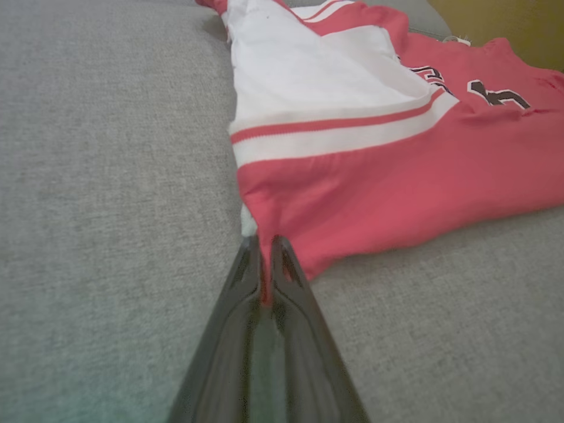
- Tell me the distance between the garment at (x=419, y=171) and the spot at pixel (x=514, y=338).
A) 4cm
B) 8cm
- B
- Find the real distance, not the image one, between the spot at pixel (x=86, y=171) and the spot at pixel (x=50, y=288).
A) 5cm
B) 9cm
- A
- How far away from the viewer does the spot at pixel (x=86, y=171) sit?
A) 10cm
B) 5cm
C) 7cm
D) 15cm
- A
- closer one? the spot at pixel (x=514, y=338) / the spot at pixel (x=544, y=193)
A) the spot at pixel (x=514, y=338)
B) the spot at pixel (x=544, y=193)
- A
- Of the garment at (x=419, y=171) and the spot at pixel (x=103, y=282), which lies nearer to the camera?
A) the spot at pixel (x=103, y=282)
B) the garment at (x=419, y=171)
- A
